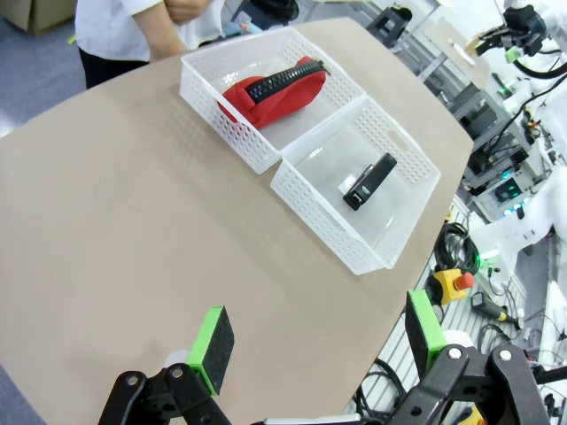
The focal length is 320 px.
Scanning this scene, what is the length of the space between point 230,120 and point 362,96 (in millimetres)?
277

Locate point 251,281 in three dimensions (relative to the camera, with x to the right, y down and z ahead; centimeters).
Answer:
(-4.3, 8.1, 40.4)

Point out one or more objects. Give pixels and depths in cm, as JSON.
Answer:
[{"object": "table", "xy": [125, 230], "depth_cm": 35.9}]

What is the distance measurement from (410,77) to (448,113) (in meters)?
0.173

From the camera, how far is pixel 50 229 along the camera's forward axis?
0.315 metres

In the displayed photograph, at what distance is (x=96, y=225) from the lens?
34.5 cm

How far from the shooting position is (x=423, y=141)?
74.7 cm

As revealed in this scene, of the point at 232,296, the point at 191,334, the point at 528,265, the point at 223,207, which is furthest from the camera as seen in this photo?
the point at 528,265

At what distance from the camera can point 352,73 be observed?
2.444ft

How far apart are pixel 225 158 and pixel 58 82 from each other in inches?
62.60

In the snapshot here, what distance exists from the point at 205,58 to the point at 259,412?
0.510 meters

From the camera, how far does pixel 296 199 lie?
45.4 centimetres

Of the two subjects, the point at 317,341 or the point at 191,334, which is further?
the point at 317,341

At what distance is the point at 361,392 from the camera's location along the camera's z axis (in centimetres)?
50.8

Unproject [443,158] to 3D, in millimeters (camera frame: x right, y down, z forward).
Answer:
(414, -155, 761)

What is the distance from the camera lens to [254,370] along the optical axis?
35.5 centimetres

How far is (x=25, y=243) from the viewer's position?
293 mm

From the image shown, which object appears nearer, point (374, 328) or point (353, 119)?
point (374, 328)
